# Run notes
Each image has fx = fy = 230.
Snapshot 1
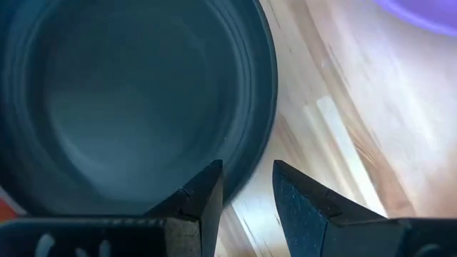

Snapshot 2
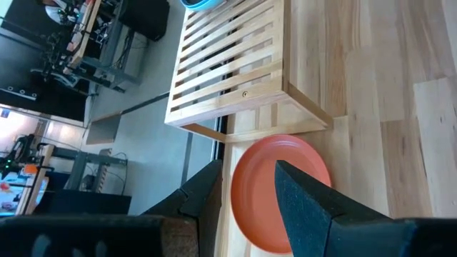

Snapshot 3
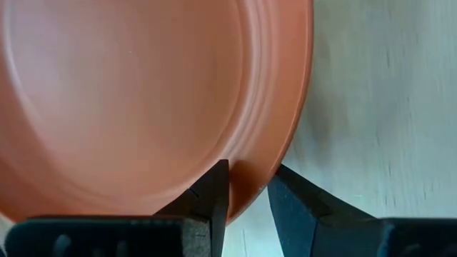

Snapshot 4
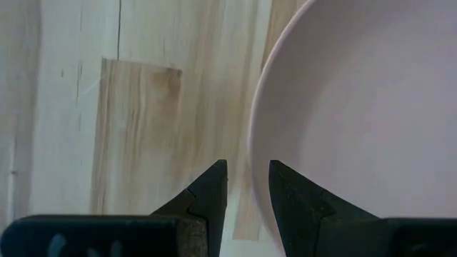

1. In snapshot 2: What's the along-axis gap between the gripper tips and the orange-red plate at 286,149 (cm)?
29.0
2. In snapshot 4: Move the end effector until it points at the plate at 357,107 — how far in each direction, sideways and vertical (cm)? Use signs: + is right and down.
(+7.0, -2.0)
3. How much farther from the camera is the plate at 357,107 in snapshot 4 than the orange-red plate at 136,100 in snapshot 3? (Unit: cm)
2.6
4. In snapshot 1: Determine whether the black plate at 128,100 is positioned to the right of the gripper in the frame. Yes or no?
no
